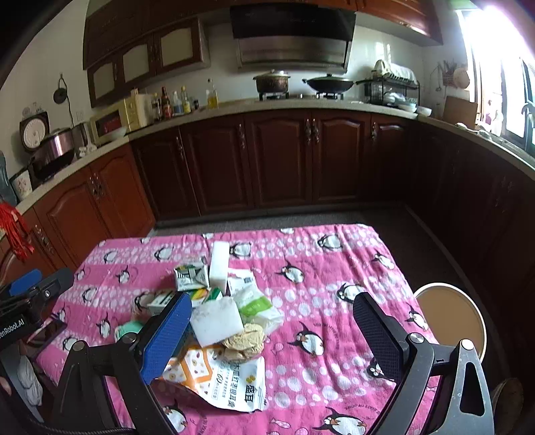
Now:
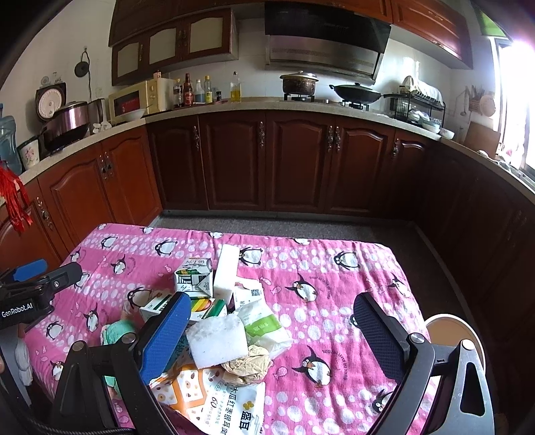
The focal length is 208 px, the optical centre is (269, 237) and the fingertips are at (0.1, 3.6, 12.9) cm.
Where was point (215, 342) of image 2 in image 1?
[213, 320]
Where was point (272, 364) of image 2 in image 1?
[269, 341]
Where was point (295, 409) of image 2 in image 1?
[294, 380]
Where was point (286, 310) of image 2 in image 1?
[277, 292]
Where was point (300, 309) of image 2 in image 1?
[289, 290]
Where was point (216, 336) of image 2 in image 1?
[214, 315]
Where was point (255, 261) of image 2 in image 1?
[246, 253]
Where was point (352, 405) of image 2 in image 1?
[347, 371]
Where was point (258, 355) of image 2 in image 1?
[253, 330]
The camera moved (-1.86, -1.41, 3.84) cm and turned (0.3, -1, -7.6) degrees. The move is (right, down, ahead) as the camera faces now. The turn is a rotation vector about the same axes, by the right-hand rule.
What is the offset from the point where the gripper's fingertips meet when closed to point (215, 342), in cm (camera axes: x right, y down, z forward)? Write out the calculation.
Match in image 1: (213, 320)
Lens distortion: too large to triangulate
Depth by eye ≈ 17.3 cm
Right of the camera ≈ -5.1 cm
Down from the camera ≈ 9.9 cm
Offset = (right, down, depth) - fingertips = (-5.1, 9.9, 17.3) - (0.1, 3.6, 12.9) = (-5.2, 6.3, 4.4) cm
Between the fingers? no
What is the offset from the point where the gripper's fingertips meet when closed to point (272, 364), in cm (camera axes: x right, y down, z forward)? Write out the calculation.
Match in image 1: (269, 341)
Lens distortion: too large to triangulate
Depth by eye ≈ 23.1 cm
Right of the camera ≈ 0.4 cm
Down from the camera ≈ 16.4 cm
Offset = (right, down, depth) - fingertips = (0.4, 16.4, 23.1) - (0.1, 3.6, 12.9) = (0.3, 12.8, 10.2) cm
Between the fingers? no
